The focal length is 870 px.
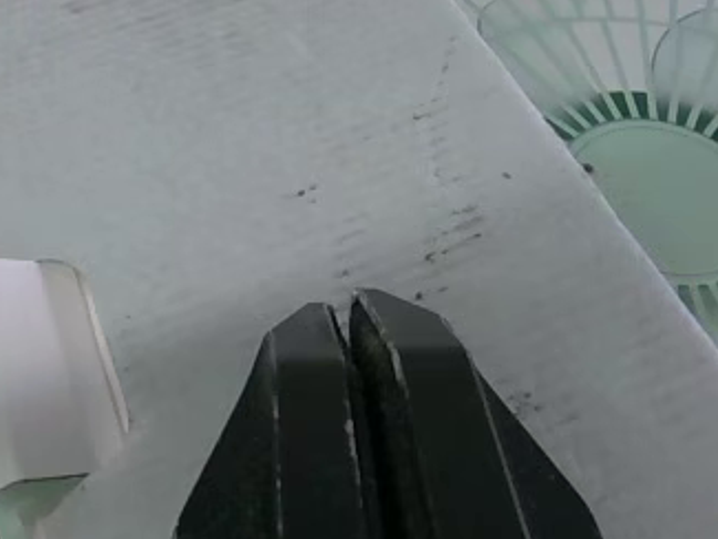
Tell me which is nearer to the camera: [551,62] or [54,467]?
[54,467]

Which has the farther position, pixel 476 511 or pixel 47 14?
pixel 47 14

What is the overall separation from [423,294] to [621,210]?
1.42 inches

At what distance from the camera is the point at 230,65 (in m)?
0.130

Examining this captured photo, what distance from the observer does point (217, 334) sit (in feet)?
0.356

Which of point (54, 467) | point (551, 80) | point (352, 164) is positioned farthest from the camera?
point (551, 80)

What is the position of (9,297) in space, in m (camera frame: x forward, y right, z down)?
(0.106, -0.044, 0.004)

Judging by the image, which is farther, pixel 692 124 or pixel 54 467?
pixel 692 124

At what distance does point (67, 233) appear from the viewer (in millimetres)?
115

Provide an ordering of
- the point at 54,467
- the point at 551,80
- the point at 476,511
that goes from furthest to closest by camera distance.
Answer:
the point at 551,80, the point at 54,467, the point at 476,511

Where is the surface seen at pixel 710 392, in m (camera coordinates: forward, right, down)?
(0.102, 0.039, 0.014)

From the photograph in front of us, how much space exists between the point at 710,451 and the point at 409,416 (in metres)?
0.044

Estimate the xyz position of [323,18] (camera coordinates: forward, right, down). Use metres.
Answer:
(0.133, -0.006, -0.038)

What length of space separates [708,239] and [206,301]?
0.230 feet

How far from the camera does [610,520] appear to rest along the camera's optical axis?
9.5 cm

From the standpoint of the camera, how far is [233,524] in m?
0.066

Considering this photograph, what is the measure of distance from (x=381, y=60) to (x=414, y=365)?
2.45 inches

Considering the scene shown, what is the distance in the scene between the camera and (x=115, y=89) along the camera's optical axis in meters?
0.128

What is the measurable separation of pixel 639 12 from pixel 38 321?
111mm

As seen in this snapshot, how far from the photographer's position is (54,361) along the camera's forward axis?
104mm

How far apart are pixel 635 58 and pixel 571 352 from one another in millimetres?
62

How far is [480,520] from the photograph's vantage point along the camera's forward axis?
64 mm

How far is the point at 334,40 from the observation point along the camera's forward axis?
131mm
